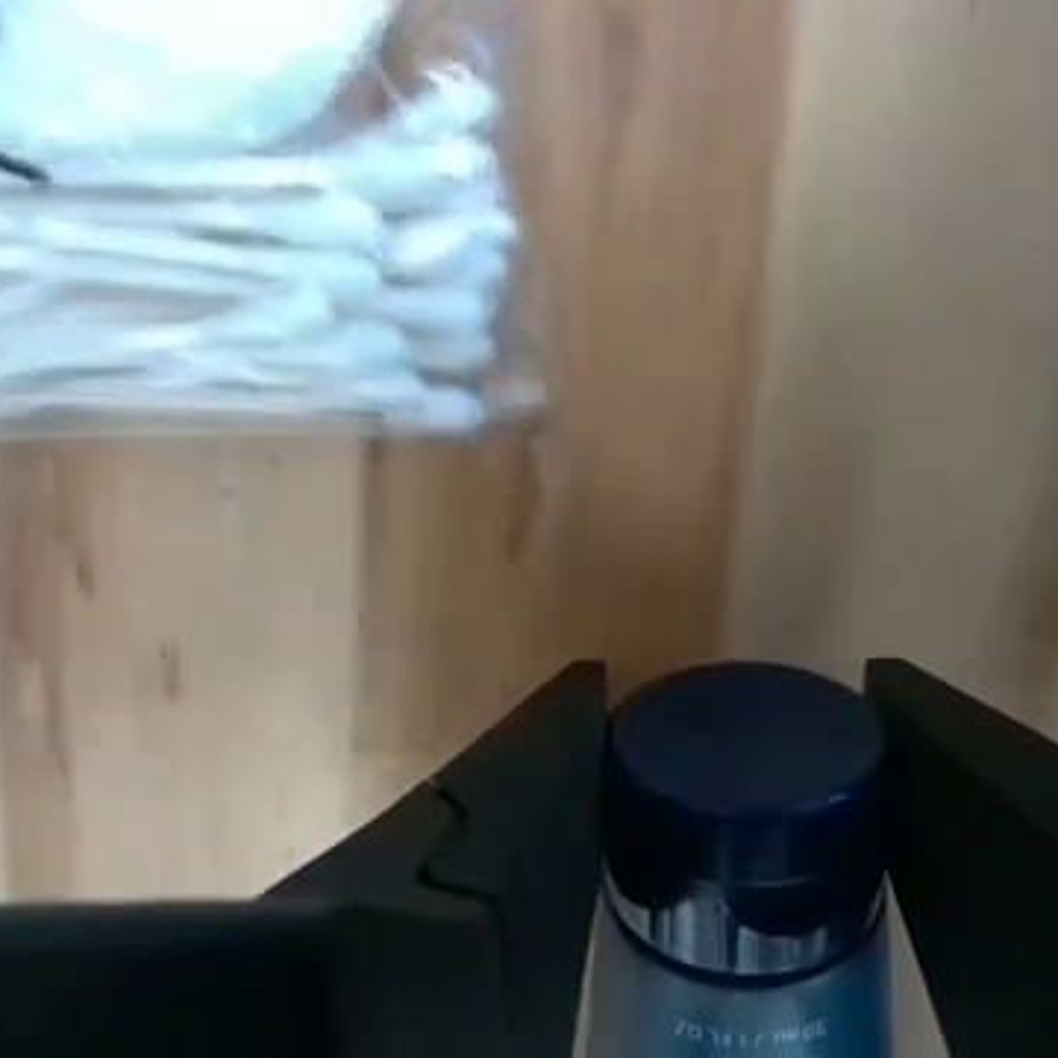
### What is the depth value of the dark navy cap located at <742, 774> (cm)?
Looks like 8.4 centimetres.

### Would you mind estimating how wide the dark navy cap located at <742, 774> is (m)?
I'd estimate 0.024 metres.

